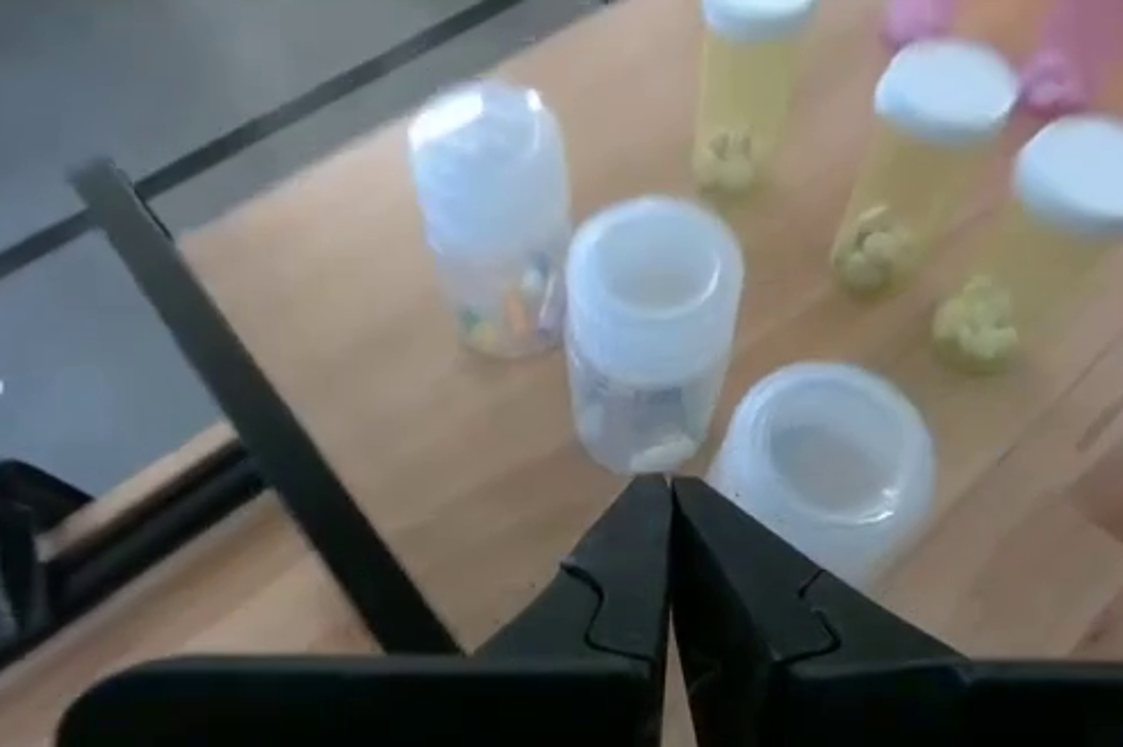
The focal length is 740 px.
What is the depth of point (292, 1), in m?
1.79
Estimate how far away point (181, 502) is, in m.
0.31
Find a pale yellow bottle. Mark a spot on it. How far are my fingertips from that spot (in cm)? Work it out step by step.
Where the fingertips would meet: pixel (682, 514), depth ≈ 11.0 cm
Pale yellow bottle: pixel (944, 101), depth ≈ 15.2 cm
Forward = object depth − fingertip depth = 15.2 − 11.0 = 4.2 cm
Right of the fingertips ≈ 5.9 cm
Down from the fingertips ≈ -7.8 cm
Straight-line distance = √(forward² + right² + down²) = √(4.2² + 5.9² + (-7.8)²) = 10.6 cm
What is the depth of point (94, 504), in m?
0.33
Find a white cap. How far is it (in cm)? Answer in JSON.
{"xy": [1096, 176], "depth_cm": 14.3}
